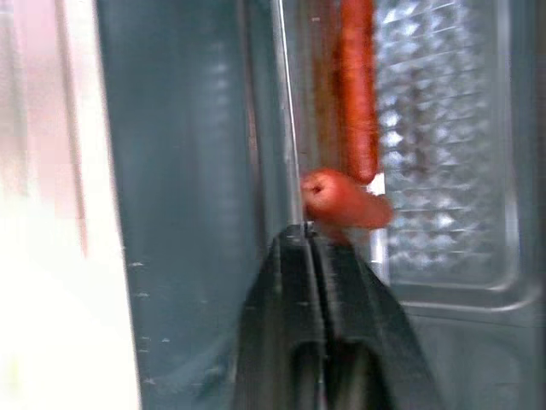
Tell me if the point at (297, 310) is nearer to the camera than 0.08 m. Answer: yep
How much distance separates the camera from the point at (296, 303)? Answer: 0.062 m, roughly.
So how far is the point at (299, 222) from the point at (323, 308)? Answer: It's about 0.038 m.
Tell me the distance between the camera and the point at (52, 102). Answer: The point at (52, 102) sits about 0.121 m away.
